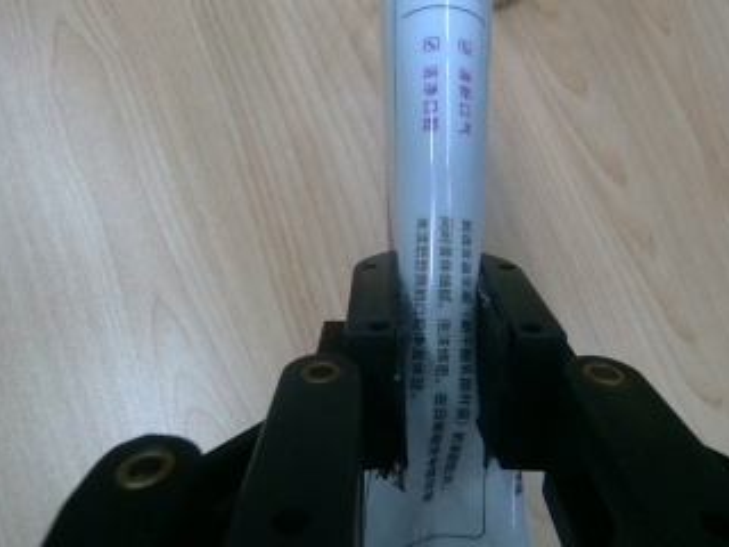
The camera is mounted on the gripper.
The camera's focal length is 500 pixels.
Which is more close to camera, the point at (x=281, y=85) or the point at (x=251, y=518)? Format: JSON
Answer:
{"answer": "point at (x=251, y=518)"}
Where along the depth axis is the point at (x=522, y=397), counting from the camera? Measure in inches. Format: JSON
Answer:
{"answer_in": 3.1}
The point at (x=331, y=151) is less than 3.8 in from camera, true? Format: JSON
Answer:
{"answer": false}
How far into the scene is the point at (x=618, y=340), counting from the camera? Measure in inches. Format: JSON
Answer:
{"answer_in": 9.0}
